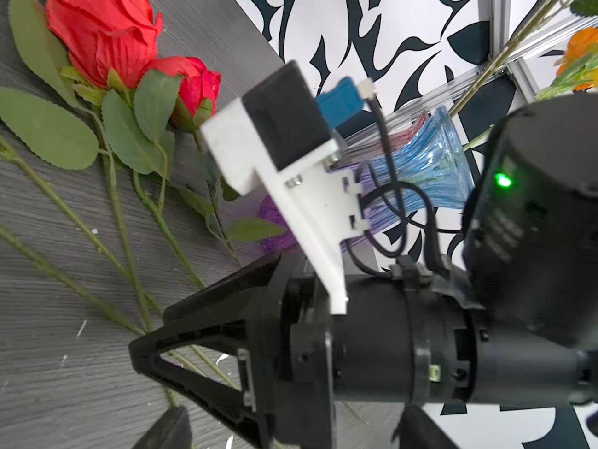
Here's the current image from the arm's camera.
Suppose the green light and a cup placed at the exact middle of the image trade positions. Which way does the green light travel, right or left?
Left.
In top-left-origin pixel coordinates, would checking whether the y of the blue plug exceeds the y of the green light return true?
No.
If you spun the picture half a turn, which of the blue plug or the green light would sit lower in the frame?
The blue plug.
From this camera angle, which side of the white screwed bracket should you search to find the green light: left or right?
Right.
